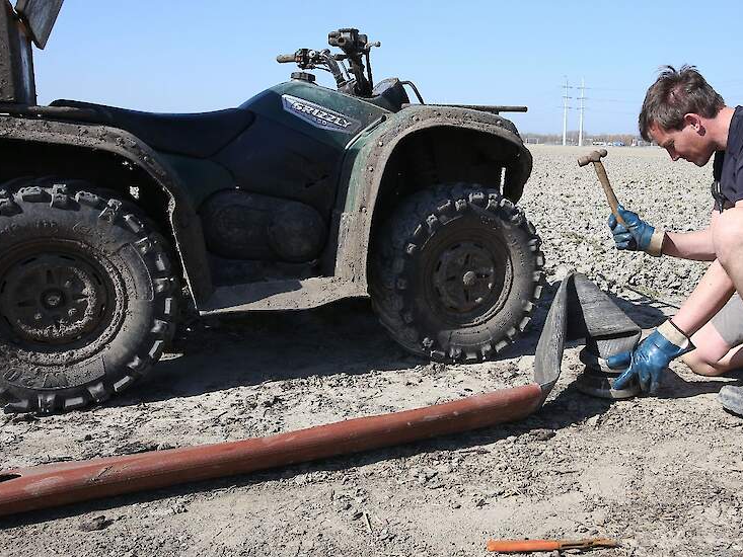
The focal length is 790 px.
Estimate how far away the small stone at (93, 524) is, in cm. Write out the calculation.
Edge pixels: (79, 527), (112, 520)
Real size ~ 10.9 cm
Apparent size = sqrt((112 - 79)**2 + (527 - 520)**2) = 34 px
Depth = focal length * real size / apparent size = 790 * 10.9 / 34 = 253.3 cm
